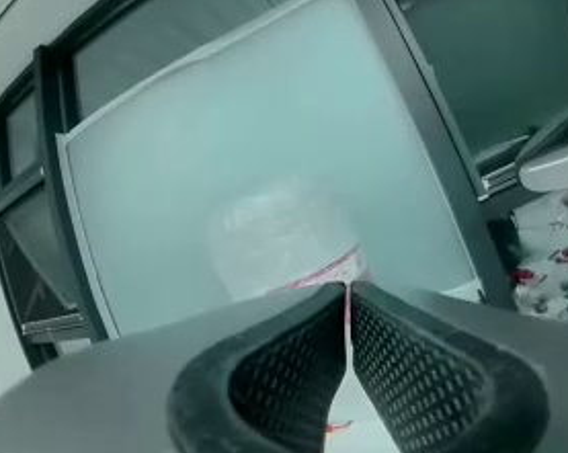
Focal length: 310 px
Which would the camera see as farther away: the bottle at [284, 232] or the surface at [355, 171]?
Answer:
the surface at [355, 171]
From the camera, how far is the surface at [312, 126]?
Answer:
105.0 cm
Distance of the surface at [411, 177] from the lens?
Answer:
97.4 cm
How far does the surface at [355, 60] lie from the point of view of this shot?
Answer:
95.3 cm
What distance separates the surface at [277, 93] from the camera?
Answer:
107.0 cm
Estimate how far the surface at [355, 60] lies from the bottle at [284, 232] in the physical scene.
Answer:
79.6 cm
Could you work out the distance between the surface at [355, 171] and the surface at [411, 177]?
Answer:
19.1 cm
